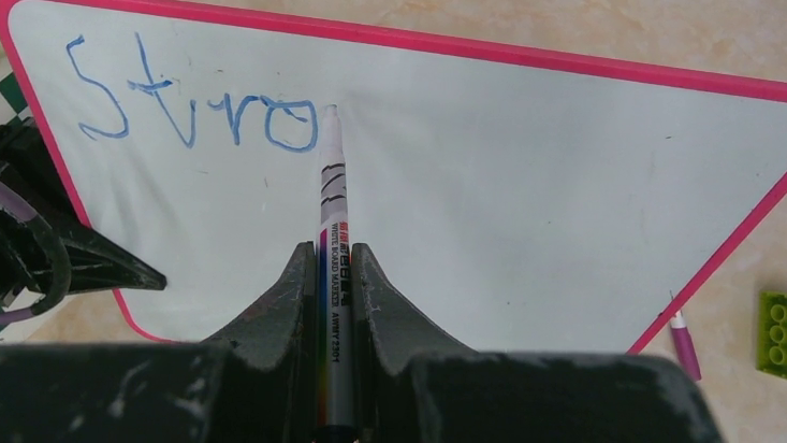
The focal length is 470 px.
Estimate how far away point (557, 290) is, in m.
0.251
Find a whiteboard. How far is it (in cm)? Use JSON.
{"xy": [564, 176], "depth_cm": 20.5}
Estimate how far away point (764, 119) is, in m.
0.173
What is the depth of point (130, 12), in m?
0.192
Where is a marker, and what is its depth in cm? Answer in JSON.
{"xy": [681, 336], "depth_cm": 36.5}
